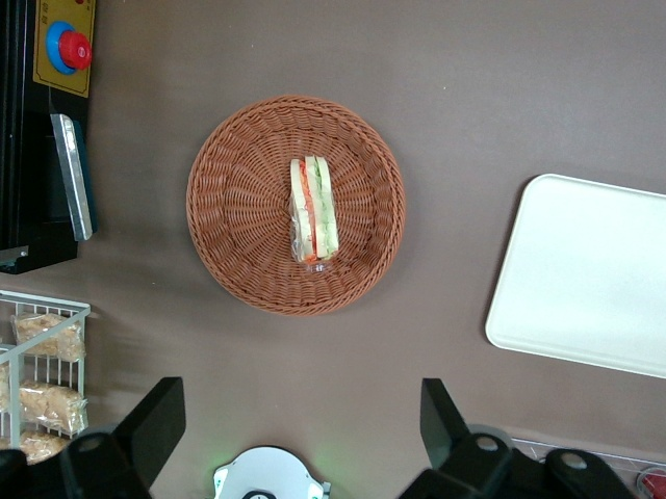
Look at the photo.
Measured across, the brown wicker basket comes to 28.9 cm.
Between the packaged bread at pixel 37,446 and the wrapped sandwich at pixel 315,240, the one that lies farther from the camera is the packaged bread.
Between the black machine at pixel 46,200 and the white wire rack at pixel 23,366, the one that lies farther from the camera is the white wire rack.
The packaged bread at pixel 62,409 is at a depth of 61.4 cm.
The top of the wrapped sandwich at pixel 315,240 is 8.8 cm above the table.
